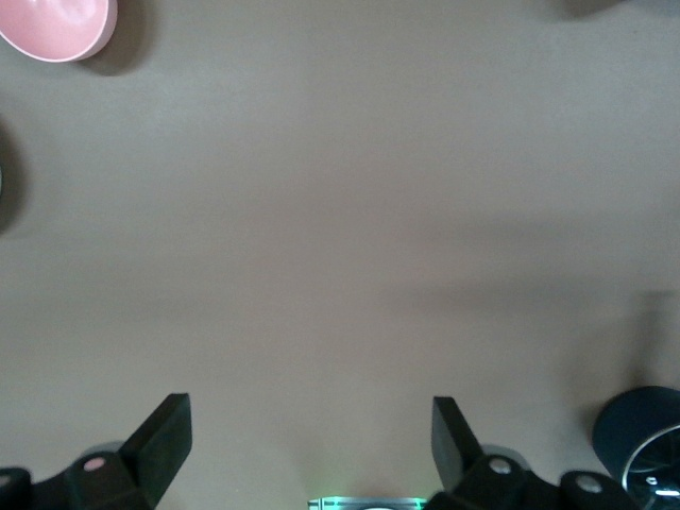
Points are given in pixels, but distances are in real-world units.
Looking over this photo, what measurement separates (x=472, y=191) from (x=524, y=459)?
1.388ft

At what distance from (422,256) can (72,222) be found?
0.47 meters

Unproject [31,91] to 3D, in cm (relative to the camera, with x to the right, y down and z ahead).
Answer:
(-38.5, -20.4, 50.4)

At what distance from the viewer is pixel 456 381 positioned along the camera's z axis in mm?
593

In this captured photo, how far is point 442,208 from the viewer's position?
527 mm

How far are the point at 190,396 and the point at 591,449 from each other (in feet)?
2.00

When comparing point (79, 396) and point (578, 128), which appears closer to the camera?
point (578, 128)

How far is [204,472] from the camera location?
25.68 inches

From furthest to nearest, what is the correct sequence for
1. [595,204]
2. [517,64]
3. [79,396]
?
1. [79,396]
2. [595,204]
3. [517,64]

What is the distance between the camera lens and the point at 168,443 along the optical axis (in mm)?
130

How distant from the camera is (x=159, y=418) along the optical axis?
0.423 feet

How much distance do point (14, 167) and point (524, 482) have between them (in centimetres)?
66.0

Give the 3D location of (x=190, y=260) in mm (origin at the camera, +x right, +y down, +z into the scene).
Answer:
(-206, 6, 556)

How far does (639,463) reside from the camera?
55.9 cm

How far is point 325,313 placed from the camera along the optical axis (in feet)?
1.87

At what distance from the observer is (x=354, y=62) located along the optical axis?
482mm

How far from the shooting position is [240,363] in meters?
0.60

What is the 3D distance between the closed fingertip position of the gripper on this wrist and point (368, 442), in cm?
51.7

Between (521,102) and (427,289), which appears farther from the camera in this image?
(427,289)

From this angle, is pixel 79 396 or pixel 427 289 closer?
pixel 427 289

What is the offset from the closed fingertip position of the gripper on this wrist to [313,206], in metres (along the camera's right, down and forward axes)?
(-0.026, -0.124, 0.366)

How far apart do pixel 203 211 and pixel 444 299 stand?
13.45 inches

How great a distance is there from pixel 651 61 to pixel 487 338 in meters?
0.39

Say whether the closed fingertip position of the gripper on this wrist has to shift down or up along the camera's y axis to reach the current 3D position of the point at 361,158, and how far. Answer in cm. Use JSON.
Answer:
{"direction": "up", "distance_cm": 18.1}

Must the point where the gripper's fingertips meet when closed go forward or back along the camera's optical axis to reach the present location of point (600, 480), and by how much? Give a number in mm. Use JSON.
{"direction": "back", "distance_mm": 69}

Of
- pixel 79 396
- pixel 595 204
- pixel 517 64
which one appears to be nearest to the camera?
pixel 517 64

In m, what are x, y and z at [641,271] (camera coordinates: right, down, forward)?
(0.396, 0.020, 0.541)
